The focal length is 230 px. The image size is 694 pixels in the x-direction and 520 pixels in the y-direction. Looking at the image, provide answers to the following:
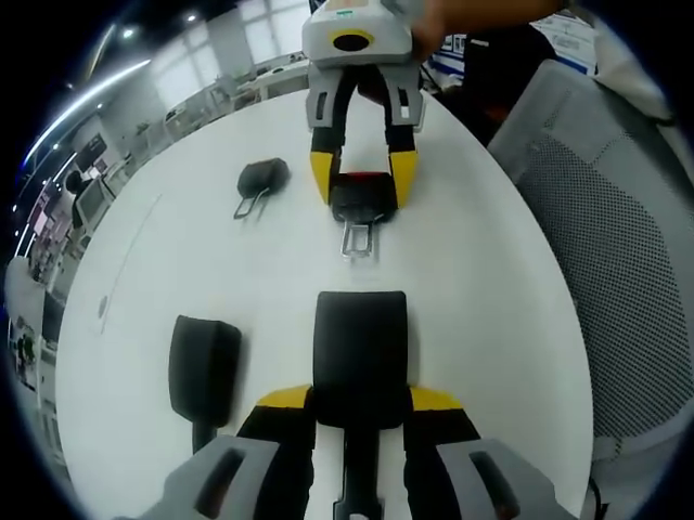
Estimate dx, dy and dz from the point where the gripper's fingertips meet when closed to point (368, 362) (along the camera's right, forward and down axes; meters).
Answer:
(0.002, -0.012, -0.017)

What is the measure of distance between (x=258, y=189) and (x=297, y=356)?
6.93 inches

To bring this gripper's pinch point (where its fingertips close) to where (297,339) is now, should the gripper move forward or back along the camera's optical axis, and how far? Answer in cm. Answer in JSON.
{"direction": "forward", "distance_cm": 2.7}

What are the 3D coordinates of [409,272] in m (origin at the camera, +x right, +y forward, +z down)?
(0.038, 0.160, -0.002)

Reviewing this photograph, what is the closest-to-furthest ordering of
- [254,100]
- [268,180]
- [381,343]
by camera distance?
1. [381,343]
2. [268,180]
3. [254,100]

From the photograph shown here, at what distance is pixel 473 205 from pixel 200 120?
4356 millimetres

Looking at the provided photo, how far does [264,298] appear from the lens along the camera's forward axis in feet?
0.527

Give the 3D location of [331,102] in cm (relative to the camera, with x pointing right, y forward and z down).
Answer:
(-2.1, 15.0, -14.3)

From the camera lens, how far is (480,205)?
0.188 m

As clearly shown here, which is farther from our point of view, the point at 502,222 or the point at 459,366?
the point at 502,222

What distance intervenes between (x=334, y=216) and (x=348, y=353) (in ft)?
0.377

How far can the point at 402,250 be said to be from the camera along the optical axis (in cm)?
17.0

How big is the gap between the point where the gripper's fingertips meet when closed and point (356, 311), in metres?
0.040

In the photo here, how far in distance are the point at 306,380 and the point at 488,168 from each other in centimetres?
28.2

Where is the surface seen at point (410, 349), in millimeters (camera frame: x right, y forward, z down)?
(33, 133, 45)

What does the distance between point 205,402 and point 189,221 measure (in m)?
0.223

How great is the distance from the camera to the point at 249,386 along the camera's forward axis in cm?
12.7

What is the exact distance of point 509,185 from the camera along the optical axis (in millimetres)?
201

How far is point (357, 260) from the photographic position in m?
0.170

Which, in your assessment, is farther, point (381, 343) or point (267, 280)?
point (267, 280)

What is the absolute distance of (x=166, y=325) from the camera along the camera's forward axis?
6.04 inches

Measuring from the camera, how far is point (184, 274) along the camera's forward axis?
18.2 centimetres

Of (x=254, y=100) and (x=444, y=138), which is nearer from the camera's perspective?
(x=444, y=138)

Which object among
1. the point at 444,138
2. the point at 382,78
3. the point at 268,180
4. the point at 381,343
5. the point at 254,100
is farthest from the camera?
the point at 254,100

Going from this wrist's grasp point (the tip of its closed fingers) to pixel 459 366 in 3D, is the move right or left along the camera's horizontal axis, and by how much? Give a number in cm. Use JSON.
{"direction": "right", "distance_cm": 6.0}

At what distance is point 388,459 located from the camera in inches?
3.93

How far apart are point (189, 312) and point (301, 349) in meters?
0.113
